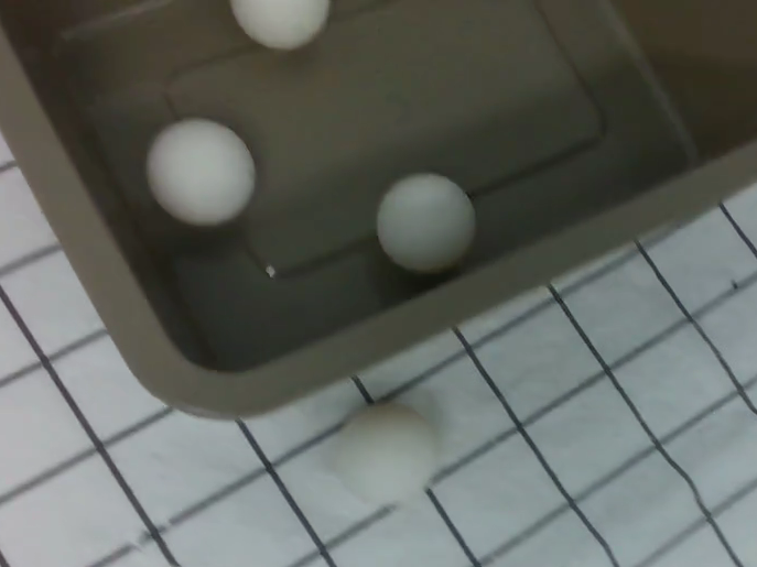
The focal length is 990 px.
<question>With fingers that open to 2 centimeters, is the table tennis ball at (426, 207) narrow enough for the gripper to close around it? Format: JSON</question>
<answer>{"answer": false}</answer>
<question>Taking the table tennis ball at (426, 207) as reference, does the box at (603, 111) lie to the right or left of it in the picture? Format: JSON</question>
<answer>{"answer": "right"}</answer>
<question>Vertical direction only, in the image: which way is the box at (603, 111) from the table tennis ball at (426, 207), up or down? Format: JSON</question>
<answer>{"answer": "up"}</answer>
